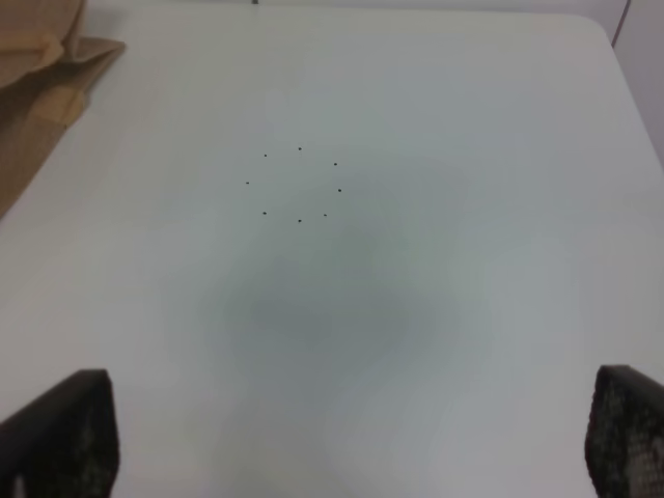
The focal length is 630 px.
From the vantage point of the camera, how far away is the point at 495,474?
373mm

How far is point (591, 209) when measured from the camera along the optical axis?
51.9 centimetres

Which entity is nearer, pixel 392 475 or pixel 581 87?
pixel 392 475

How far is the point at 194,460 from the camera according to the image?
371 mm

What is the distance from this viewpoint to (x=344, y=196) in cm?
51.5

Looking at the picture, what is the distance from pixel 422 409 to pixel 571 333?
123 mm

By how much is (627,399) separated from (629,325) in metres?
0.38

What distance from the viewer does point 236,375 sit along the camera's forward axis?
16.02 inches

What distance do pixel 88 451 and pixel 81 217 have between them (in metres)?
0.42

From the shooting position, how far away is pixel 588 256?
48.6 centimetres

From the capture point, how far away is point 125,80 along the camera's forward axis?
60.1 centimetres

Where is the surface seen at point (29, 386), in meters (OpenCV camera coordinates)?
(-0.189, 0.085, 0.396)

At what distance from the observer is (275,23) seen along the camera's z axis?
678 mm

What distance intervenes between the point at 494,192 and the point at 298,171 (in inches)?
6.47

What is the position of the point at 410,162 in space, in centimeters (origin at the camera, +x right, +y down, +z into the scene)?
(6.6, -7.6, 54.6)

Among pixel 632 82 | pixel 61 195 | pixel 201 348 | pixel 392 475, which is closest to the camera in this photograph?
pixel 392 475

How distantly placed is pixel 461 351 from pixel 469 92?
293mm

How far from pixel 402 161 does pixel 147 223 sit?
0.22m

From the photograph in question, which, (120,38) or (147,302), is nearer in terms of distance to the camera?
(147,302)

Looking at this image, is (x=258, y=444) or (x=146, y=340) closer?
(x=258, y=444)

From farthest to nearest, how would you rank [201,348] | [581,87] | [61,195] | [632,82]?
[632,82] > [581,87] > [61,195] > [201,348]

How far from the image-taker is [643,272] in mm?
478

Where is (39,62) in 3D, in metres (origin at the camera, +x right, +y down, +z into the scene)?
(-0.262, -0.167, 0.569)
